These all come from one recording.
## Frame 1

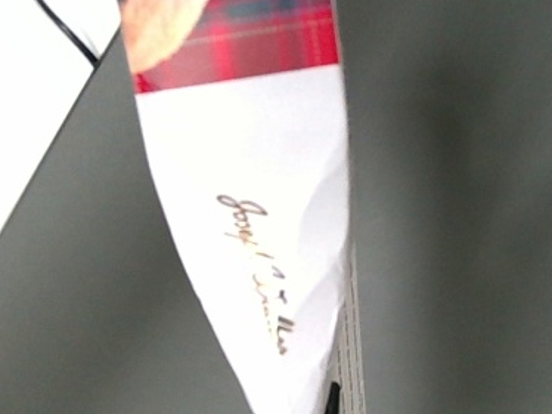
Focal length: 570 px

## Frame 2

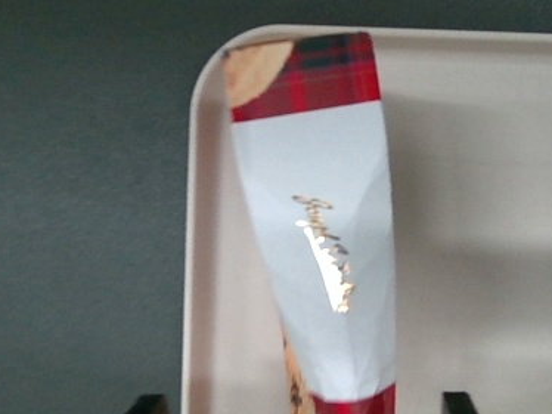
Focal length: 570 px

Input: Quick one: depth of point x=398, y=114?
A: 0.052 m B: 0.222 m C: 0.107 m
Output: B
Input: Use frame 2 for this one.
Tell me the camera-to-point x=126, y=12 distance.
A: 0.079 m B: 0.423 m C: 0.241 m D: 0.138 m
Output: C
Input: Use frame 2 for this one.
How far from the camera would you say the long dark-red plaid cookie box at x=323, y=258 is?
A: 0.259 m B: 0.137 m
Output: B
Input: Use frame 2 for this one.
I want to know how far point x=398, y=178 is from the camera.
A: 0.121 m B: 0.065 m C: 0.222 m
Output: C
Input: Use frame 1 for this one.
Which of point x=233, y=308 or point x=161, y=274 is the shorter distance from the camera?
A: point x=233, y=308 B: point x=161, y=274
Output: A
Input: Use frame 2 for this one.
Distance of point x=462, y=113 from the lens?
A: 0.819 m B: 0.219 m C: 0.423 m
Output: B
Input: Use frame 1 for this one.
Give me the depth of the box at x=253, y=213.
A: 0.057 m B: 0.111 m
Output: B
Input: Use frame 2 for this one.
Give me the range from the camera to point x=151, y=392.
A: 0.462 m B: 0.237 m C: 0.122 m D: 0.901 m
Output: B
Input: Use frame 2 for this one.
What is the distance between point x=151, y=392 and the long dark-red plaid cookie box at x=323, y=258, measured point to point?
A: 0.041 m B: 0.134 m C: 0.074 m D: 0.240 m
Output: B
